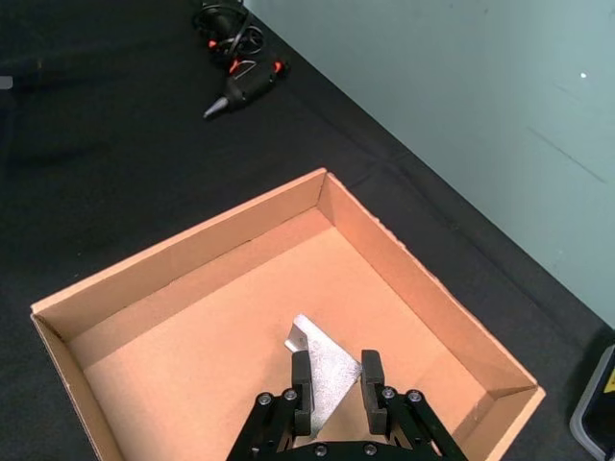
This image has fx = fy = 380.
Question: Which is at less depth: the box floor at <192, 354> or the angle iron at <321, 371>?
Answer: The angle iron.

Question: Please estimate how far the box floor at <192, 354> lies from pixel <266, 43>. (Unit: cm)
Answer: Roughly 31.5 cm.

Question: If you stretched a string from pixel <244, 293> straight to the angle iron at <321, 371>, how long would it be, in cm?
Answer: Roughly 11.1 cm.

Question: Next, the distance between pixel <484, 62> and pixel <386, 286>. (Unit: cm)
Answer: Roughly 44.5 cm.

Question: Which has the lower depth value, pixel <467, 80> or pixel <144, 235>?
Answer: Pixel <144, 235>.

